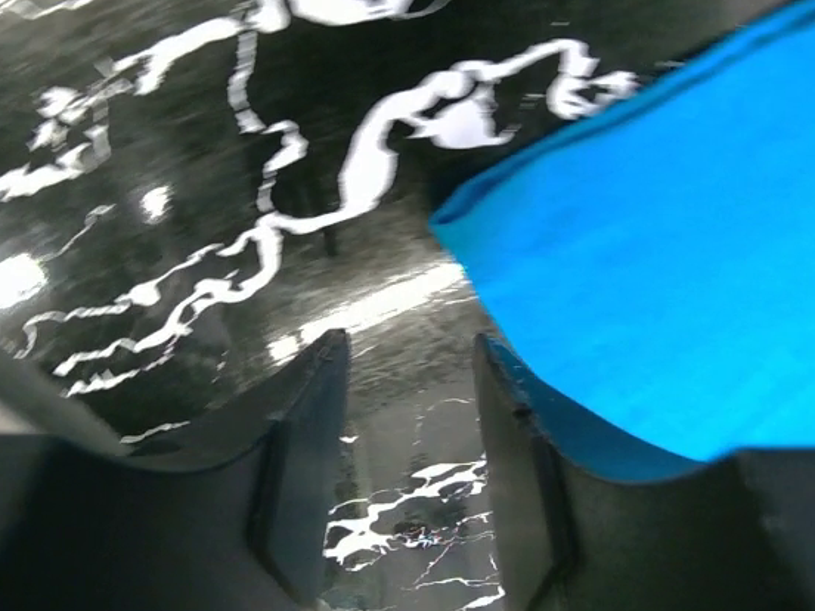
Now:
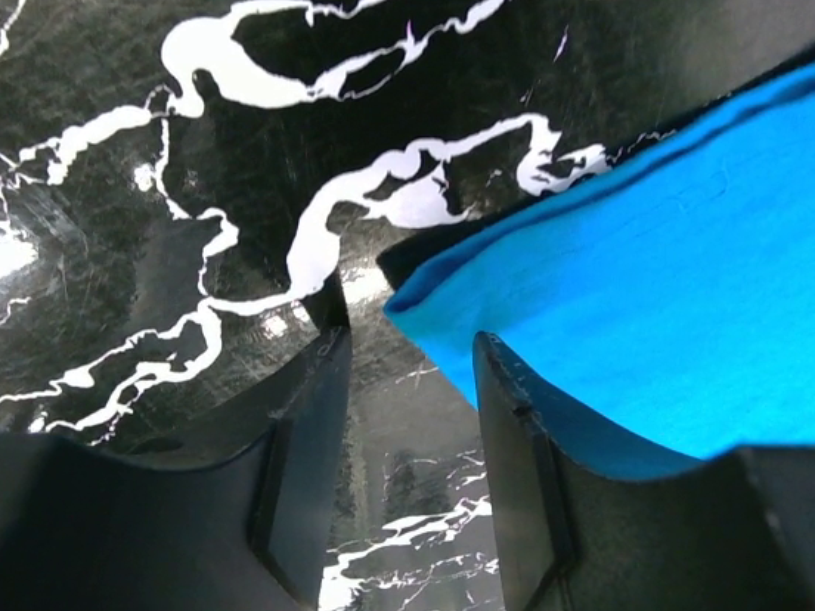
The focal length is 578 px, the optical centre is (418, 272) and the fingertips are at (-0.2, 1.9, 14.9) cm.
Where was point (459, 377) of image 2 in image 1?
[493, 302]
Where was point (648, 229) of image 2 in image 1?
[669, 157]
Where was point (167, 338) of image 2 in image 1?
[228, 255]
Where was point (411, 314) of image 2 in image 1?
[453, 228]
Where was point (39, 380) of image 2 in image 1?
[110, 293]
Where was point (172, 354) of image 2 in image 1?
[231, 272]
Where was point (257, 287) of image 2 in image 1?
[315, 203]
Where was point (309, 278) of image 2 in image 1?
[361, 197]
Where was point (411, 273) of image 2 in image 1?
[454, 191]
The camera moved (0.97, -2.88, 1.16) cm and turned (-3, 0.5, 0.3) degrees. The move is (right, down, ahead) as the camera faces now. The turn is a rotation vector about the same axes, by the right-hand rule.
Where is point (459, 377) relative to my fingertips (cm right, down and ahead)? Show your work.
In image 1: (493, 302)
Lens distortion: small
Without the rotation = (493, 302) rotated by (3, -0.5, -0.3) degrees = (488, 271)
Disparity in y = 271 - 377 = -106 px
Pixels from centre = 271 - 272 = -1 px
Depth = (focal length * move down - pixels from centre * move ahead) / disparity = (578 * (-2.88) - (-1) * 1.16) / (-106) = (-1664.64 - (-1.16)) / (-106) = -1663.48 / (-106) = 15.7 cm
Right of the camera = (x - centre x) * depth / focal length = (459 - 418) * 15.7 / 578 = 1.1 cm
Down from the camera = (y - centre y) * depth / focal length = (377 - 272) * 15.7 / 578 = 2.9 cm
Offset = (right, down, depth) - fingertips = (1.1, 2.9, 15.7) - (-0.2, 1.9, 14.9) = (1.3, 1.0, 0.8) cm
Between the fingers? maybe
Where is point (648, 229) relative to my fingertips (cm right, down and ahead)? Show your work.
In image 1: (669, 157)
Lens distortion: small
Without the rotation = (669, 157) rotated by (3, -0.5, -0.3) degrees = (665, 124)
Disparity in y = 124 - 229 = -105 px
Pixels from centre = 124 - 272 = -148 px
Depth = (focal length * move down - pixels from centre * move ahead) / disparity = (578 * (-2.88) - (-148) * 1.16) / (-105) = (-1664.64 - (-171.68)) / (-105) = -1492.96 / (-105) = 14.2 cm
Right of the camera = (x - centre x) * depth / focal length = (648 - 418) * 14.2 / 578 = 5.7 cm
Down from the camera = (y - centre y) * depth / focal length = (229 - 272) * 14.2 / 578 = -1.1 cm
Offset = (right, down, depth) - fingertips = (5.7, -1.1, 14.2) - (-0.2, 1.9, 14.9) = (5.9, -3.0, -0.7) cm
Between the fingers? no
